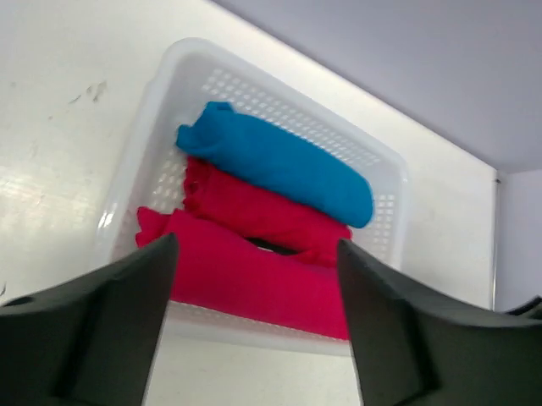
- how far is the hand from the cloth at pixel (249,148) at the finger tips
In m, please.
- about 0.229 meters
